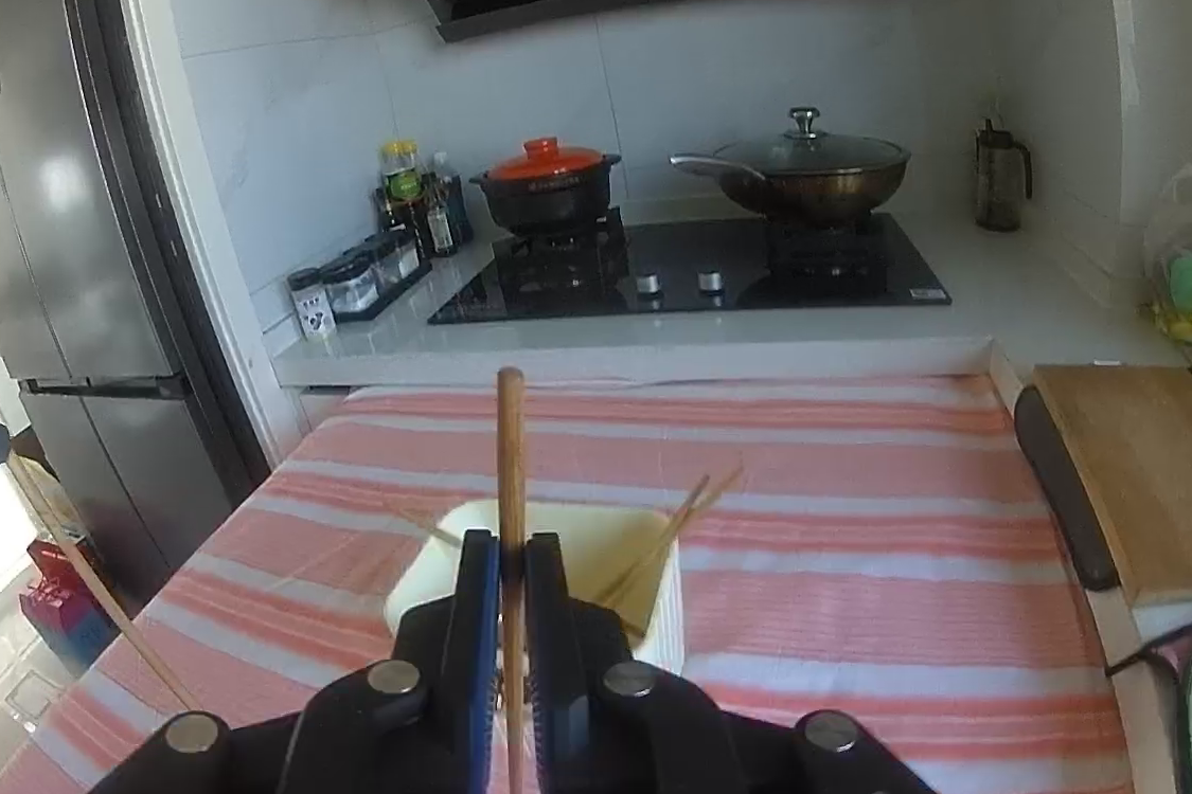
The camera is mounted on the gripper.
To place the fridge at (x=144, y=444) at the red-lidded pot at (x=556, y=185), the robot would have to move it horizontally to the right in the image.
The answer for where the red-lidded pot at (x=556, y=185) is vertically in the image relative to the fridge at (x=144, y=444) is up.
